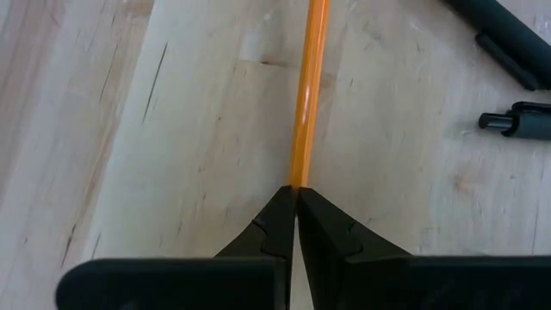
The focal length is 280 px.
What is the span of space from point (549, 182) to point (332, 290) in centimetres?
9.6

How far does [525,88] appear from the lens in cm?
10.6

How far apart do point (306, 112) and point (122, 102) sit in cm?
7.8

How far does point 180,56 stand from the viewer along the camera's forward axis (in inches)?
4.69

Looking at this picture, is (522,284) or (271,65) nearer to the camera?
(522,284)

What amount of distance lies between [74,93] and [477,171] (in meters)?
0.17

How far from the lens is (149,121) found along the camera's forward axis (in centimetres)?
11.7

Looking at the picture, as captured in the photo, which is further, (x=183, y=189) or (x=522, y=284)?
(x=183, y=189)

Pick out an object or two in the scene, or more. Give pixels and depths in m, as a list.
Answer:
- orange pencil (307, 95): 0.106 m

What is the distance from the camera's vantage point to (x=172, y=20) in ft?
0.40

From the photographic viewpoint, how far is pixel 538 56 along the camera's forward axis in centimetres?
10.1

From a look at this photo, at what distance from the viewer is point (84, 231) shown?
113 millimetres

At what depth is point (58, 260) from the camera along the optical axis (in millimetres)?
113

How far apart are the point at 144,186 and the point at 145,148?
0.02 m

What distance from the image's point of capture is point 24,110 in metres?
0.12

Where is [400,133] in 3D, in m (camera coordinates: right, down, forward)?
(0.049, -0.009, 0.108)

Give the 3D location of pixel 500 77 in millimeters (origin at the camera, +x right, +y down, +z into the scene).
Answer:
(88, -30, 107)
